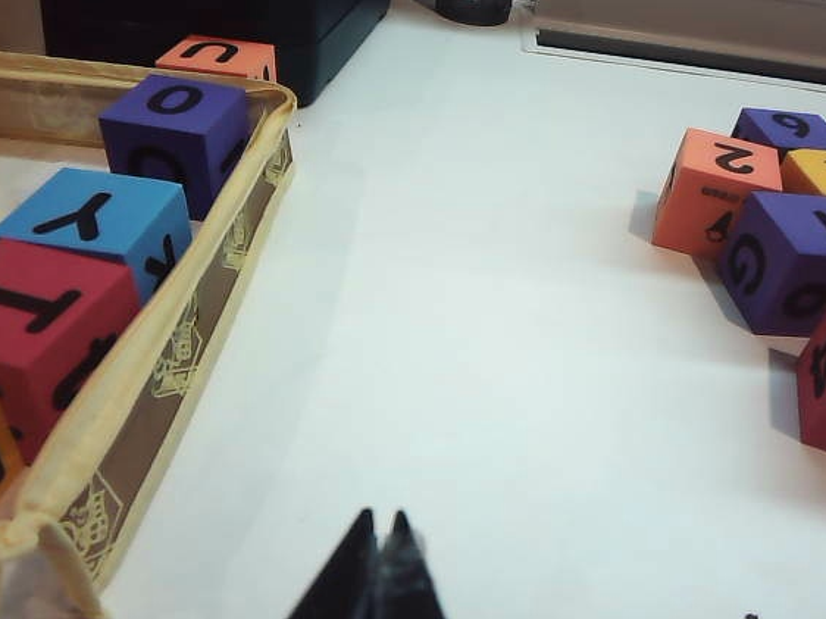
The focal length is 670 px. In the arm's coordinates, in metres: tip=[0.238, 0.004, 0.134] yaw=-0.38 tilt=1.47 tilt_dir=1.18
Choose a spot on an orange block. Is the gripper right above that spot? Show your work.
Orange block: at (716, 172)
Going straight down, the gripper lands: below the picture
Offset right in the picture ~ 0.150 m
Offset up in the picture ~ 0.255 m
Picture right, in the arm's axes = (cos(yaw), sin(yaw)) = (cos(-0.38), sin(-0.38)) = (0.929, -0.371)
Picture up, in the arm's axes = (-sin(yaw), cos(yaw)) = (0.371, 0.929)
Move = offset right * picture right + offset up * picture up = 0.150 * (0.929, -0.371) + 0.255 * (0.371, 0.929) = (0.234, 0.181) m
New position = tip + move = (0.238, 0.004) + (0.234, 0.181) = (0.472, 0.185) m
Distance to move = sqrt(0.234**2 + 0.181**2) = 0.296 m
Lined up (within 0.02 m)? 0.296 >= 0.02, so no
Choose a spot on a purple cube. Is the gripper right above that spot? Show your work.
Purple cube: at (794, 249)
Going straight down, the gripper lands: below the picture
Offset right in the picture ~ 0.168 m
Offset up in the picture ~ 0.196 m
Picture right, in the arm's axes = (cos(yaw), sin(yaw)) = (cos(-0.38), sin(-0.38)) = (0.929, -0.371)
Picture up, in the arm's axes = (-sin(yaw), cos(yaw)) = (0.371, 0.929)
Move = offset right * picture right + offset up * picture up = 0.168 * (0.929, -0.371) + 0.196 * (0.371, 0.929) = (0.229, 0.120) m
New position = tip + move = (0.238, 0.004) + (0.229, 0.120) = (0.467, 0.124) m
Distance to move = sqrt(0.229**2 + 0.120**2) = 0.259 m
Lined up (within 0.02 m)? 0.259 >= 0.02, so no
